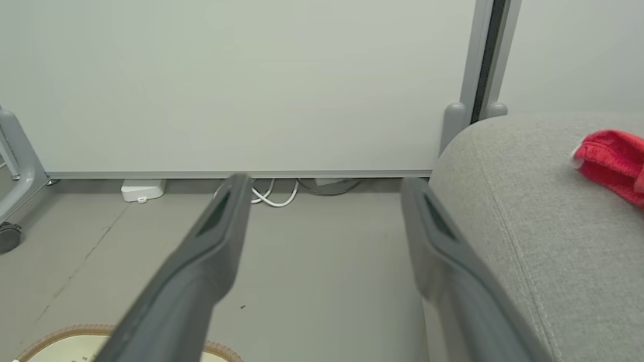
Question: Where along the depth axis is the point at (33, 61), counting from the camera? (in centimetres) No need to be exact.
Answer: 72 cm

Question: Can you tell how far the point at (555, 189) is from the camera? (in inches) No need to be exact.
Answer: 13 in

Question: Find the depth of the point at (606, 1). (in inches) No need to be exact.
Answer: 23 in

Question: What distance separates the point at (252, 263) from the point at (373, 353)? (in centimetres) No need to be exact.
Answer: 28 cm

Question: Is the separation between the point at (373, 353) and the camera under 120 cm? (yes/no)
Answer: yes

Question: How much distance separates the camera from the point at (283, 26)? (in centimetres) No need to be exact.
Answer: 66 cm

